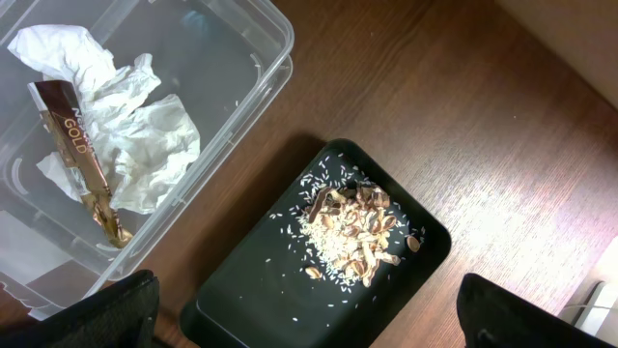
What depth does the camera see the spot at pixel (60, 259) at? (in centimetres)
It's about 31.3 cm away.
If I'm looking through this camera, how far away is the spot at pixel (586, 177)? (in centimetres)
Looks like 41.1 cm.
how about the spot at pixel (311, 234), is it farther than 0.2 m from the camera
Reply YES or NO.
YES
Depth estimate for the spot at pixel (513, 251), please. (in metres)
I'd say 0.405 m.
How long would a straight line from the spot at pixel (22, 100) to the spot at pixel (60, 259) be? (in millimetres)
About 175 mm apart.
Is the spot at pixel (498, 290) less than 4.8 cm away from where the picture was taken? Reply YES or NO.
NO
